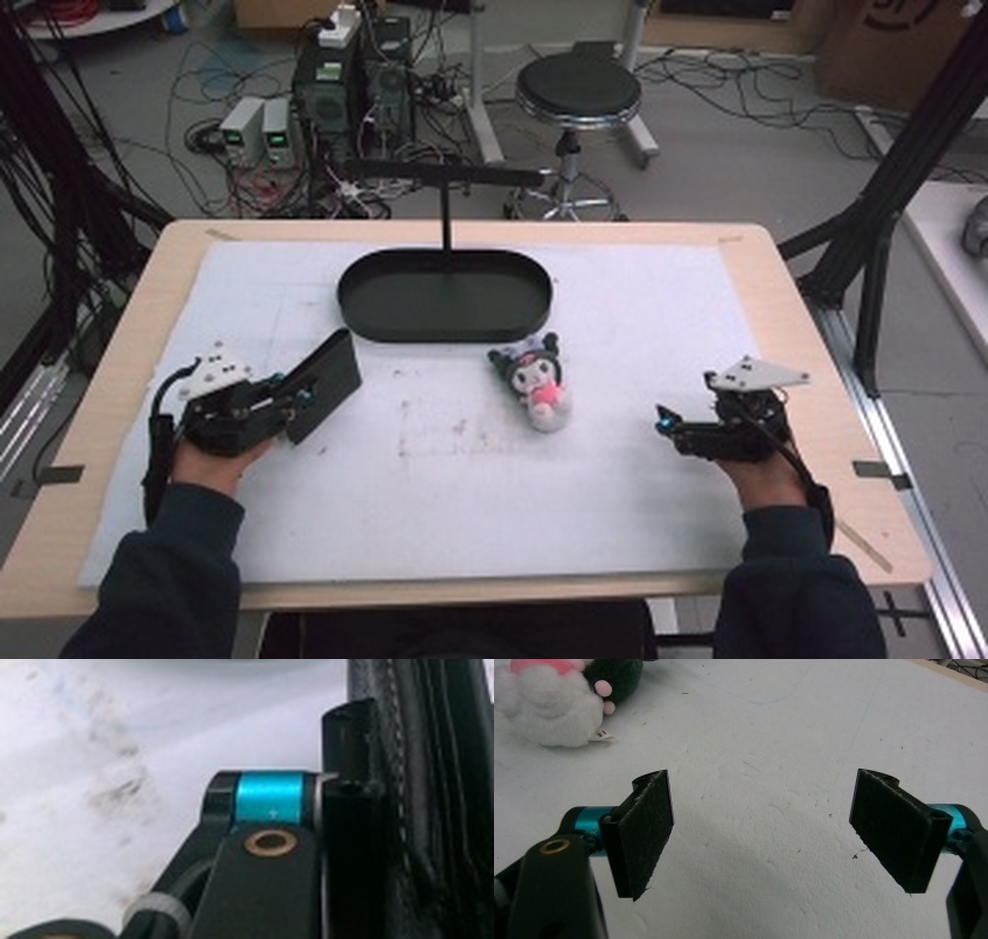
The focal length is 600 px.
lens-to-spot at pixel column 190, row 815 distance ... 0.19 metres
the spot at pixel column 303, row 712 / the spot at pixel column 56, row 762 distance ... 0.08 metres
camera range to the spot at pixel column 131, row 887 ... 0.18 metres
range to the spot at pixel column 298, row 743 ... 0.21 metres
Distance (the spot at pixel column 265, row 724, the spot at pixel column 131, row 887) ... 0.07 metres
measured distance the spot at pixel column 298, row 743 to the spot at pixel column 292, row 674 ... 0.04 metres
